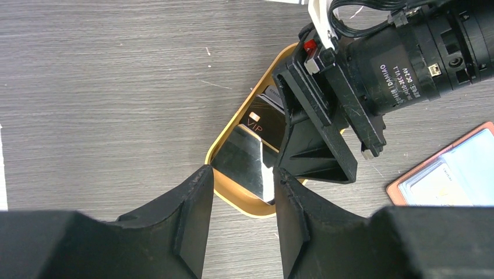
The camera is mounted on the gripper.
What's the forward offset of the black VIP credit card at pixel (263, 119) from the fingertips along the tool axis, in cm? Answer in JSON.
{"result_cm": 12.0}
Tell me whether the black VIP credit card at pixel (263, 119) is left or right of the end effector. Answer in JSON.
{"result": "right"}
